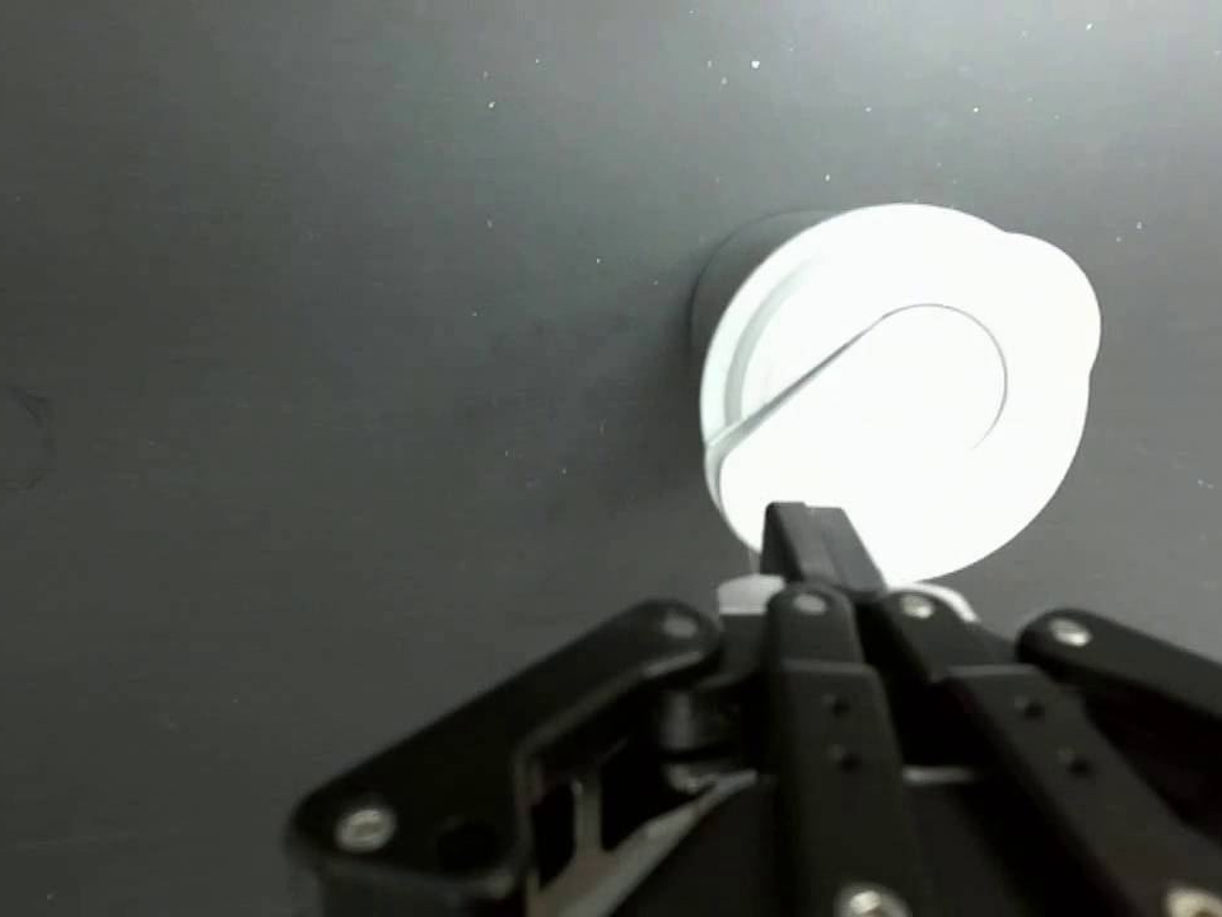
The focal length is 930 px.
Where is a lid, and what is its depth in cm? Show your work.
Position in the image: (900, 354)
Opposite edges: (712, 341), (1079, 437)
Span in the image = sqrt((1079 - 712)^2 + (437 - 341)^2) = 379 px
Actual span: about 8.6 cm
Depth = focal length * actual span / span in the image = 930 * 8.6 / 379 = 21.1 cm
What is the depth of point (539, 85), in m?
0.424
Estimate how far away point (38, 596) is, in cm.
49.6
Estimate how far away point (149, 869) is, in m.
0.536
